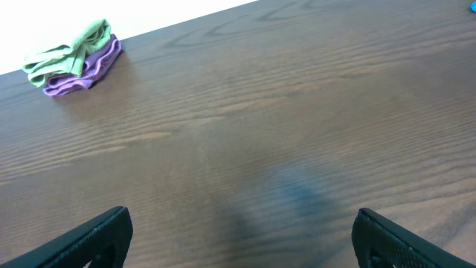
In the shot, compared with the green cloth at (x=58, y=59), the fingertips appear lower.
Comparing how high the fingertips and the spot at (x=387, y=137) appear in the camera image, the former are lower.
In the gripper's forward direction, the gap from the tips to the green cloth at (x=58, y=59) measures 31.8 cm.
